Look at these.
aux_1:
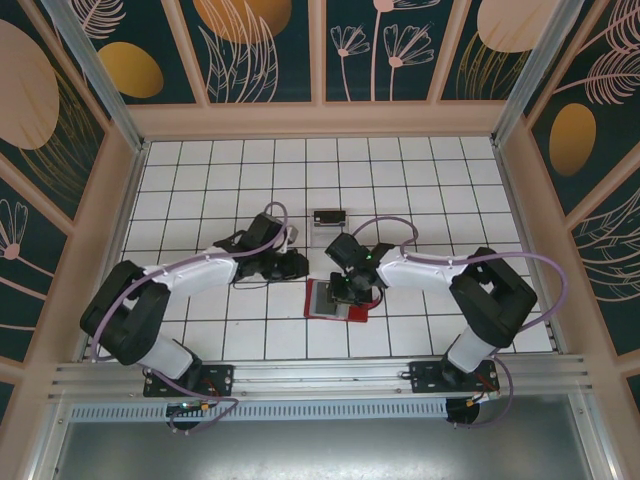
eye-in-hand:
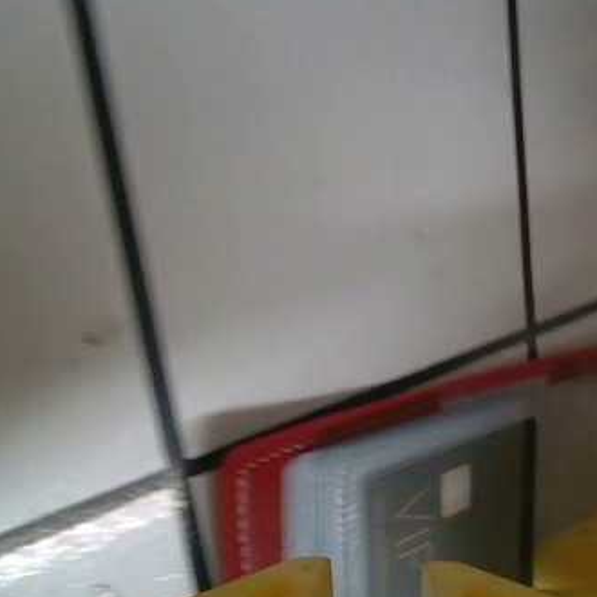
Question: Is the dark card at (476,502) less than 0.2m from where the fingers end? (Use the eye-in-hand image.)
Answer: yes

